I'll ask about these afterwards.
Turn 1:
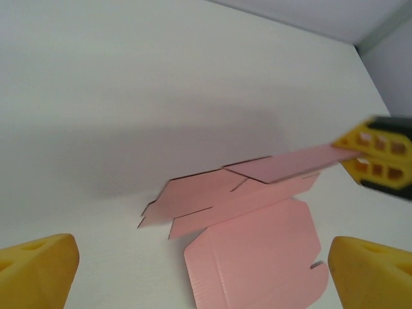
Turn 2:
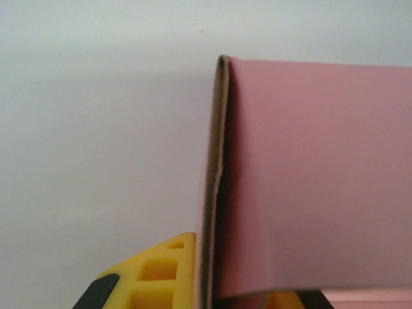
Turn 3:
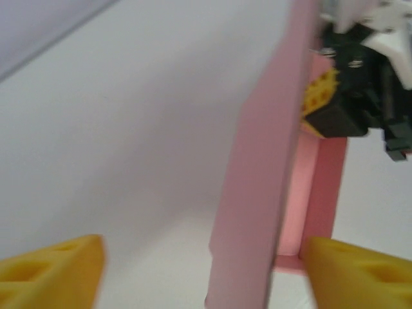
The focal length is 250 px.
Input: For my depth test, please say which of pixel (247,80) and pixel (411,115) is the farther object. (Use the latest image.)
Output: pixel (247,80)
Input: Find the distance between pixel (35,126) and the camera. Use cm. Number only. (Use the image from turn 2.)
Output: 22.7
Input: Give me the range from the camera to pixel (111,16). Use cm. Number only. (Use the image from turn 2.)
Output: 29.1
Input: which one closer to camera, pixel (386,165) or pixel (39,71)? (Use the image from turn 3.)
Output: pixel (386,165)
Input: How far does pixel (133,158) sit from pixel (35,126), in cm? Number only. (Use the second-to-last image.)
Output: 9.3
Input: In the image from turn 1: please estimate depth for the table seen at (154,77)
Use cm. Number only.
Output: 37.6
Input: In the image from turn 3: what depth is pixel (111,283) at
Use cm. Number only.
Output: 31.9
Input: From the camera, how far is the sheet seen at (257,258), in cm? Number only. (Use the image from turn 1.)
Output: 31.8
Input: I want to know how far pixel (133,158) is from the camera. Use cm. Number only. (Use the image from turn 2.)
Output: 23.6
